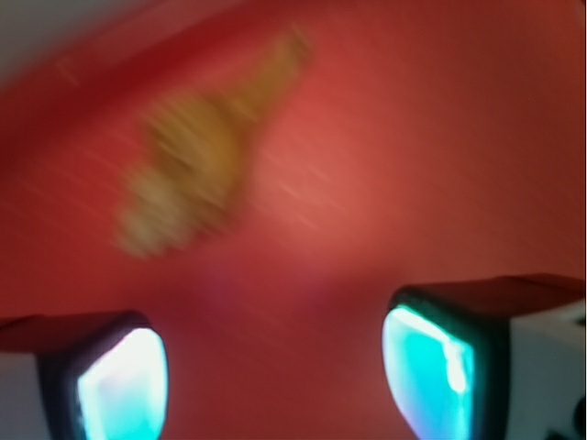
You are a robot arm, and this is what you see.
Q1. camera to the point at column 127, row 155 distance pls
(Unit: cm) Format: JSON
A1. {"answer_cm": 9.8}

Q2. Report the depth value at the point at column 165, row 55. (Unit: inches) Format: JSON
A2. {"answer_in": 3.8}

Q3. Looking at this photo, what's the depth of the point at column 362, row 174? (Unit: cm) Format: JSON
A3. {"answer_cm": 10.4}

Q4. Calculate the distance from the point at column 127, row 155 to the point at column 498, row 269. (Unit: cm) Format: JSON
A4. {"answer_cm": 13.9}

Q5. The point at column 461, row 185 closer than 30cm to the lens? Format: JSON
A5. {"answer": true}

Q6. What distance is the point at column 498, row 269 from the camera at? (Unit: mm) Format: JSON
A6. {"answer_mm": 109}

